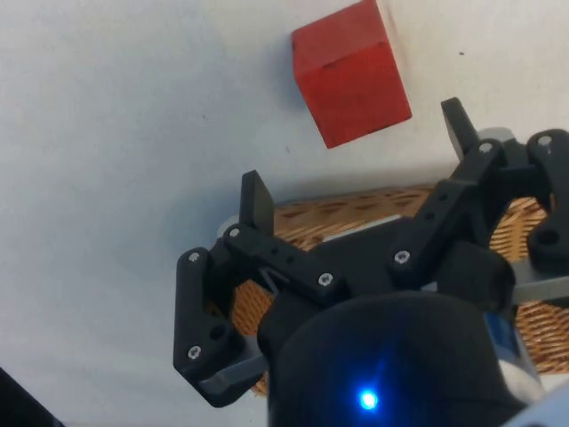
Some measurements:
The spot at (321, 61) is 4.6 centimeters above the work surface.
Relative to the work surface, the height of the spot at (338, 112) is 5.1 centimeters.
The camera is 29.4 centimeters above the work surface.
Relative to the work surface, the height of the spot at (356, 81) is 5.1 centimeters.
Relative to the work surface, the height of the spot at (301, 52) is 2.9 centimeters.
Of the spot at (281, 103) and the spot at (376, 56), the spot at (281, 103) is lower.
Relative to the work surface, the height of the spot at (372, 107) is 5.1 centimeters.
